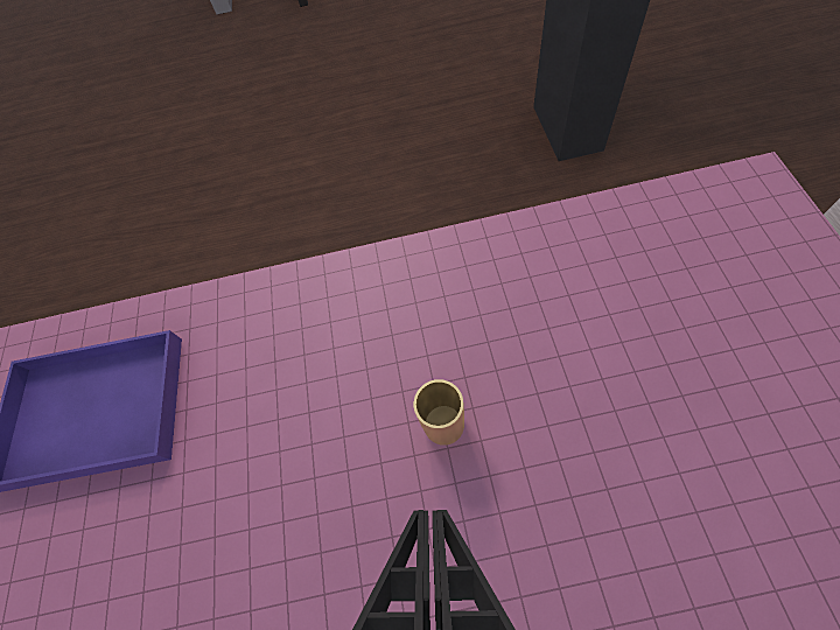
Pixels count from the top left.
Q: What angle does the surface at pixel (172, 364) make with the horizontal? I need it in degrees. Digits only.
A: 89
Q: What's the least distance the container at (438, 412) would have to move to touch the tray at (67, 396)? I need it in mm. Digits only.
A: 198
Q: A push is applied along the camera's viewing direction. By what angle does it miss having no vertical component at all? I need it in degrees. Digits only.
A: 62
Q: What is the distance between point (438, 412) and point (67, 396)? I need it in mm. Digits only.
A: 315
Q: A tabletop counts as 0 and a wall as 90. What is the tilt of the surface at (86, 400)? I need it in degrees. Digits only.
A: 0
